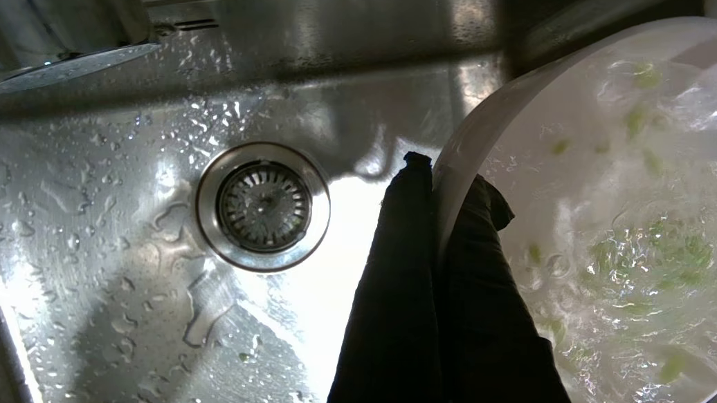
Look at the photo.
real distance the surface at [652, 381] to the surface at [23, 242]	44.7 centimeters
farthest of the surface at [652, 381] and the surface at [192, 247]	The surface at [192, 247]
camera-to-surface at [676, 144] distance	14.5 centimeters
